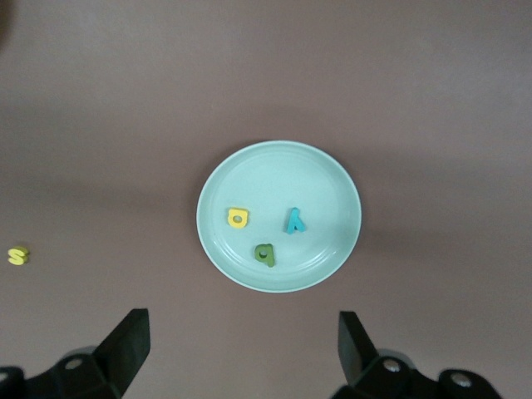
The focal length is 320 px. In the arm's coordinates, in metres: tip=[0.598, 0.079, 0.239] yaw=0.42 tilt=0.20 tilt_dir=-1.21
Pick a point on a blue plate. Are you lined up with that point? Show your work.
Blue plate: pixel (268, 179)
Going straight down, the gripper lands at: (259, 187)
Error right in the picture ≈ 0.012 m
Error up in the picture ≈ 0.011 m
Picture right, in the arm's axes = (cos(yaw), sin(yaw)) = (cos(0.42), sin(0.42)) = (0.913, 0.408)
Picture up, in the arm's axes = (-sin(yaw), cos(yaw)) = (-0.408, 0.913)
Move = error right × picture right + error up × picture up = 0.012 × (0.913, 0.408) + 0.011 × (-0.408, 0.913) = (0.006, 0.015) m
Goal = tip + move = (0.598, 0.079) + (0.006, 0.015) = (0.604, 0.094) m
Distance to move = √(0.006² + 0.015²) = 0.016 m
Lined up (within 0.02 m)? 0.016 < 0.02, so yes
